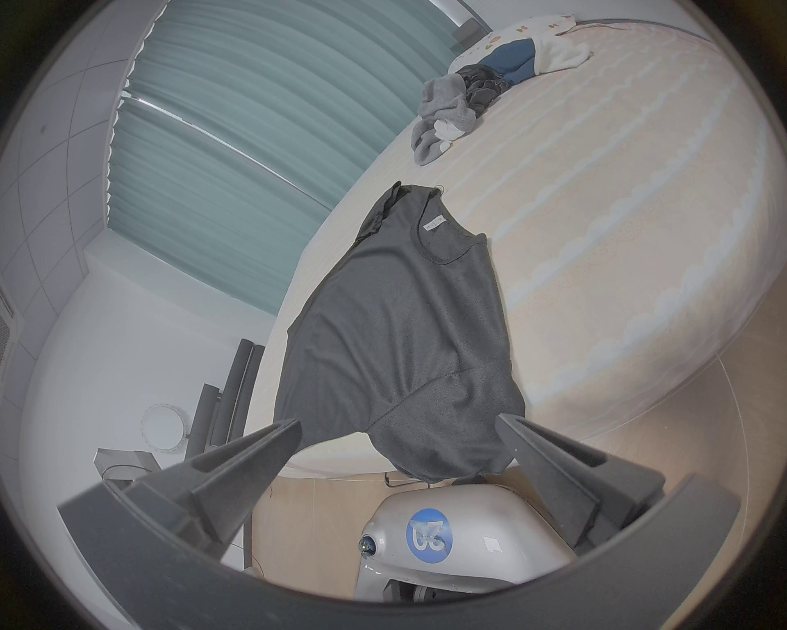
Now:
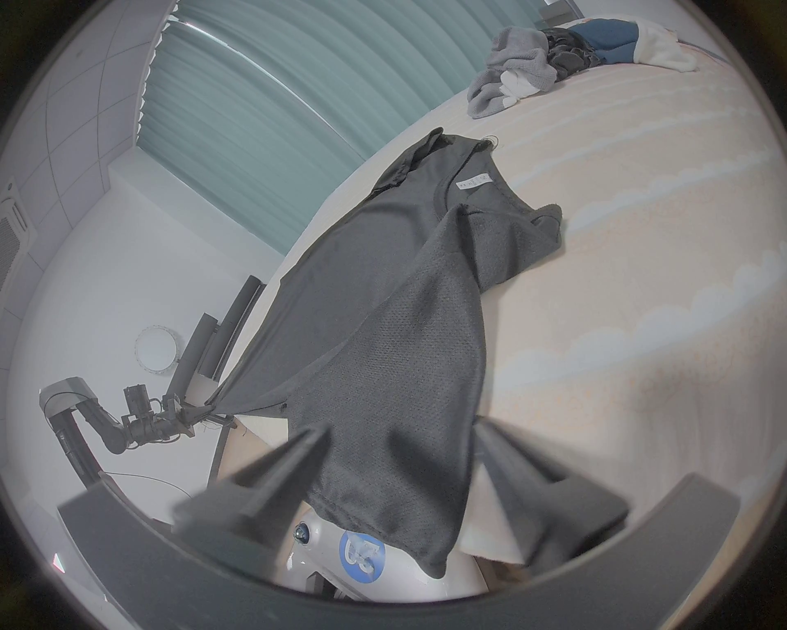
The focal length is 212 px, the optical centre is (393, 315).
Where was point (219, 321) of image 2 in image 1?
[221, 389]
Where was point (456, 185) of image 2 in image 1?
[423, 227]
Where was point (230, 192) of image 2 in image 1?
[207, 262]
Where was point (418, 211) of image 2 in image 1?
[402, 250]
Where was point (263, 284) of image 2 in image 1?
[258, 345]
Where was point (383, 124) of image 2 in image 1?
[339, 174]
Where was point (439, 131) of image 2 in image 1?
[399, 183]
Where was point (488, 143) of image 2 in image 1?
[437, 190]
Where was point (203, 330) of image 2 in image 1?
[206, 401]
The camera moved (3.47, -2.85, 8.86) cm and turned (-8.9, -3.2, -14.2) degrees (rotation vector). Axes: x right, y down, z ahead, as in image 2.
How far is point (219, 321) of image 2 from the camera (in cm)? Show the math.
Same point in image 1: (221, 389)
Lens distortion: too large to triangulate
Depth by eye ≈ 188.2 cm
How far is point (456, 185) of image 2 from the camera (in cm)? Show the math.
Same point in image 1: (423, 227)
Lens distortion: too large to triangulate
Depth by eye ≈ 18.9 cm
